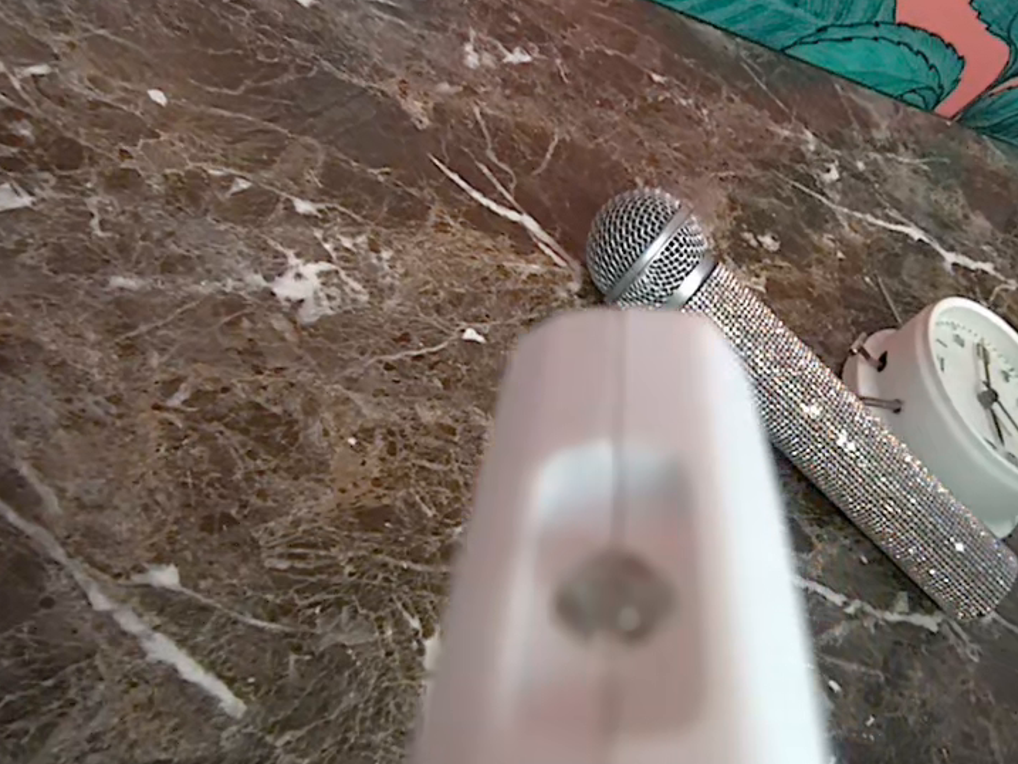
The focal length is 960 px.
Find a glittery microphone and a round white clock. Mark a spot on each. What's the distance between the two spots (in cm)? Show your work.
Glittery microphone: pixel (643, 249), depth ≈ 38.7 cm
Round white clock: pixel (947, 374), depth ≈ 46.8 cm
Gap across the image ≈ 15.5 cm
Depth gap = 46.8 − 38.7 = 8.1 cm
Distance = √(gap across the image² + depth gap²) = √(15.5² + 8.1²) = 17.5 cm
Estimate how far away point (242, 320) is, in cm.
31.7
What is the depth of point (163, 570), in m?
0.264
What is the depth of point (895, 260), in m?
0.590
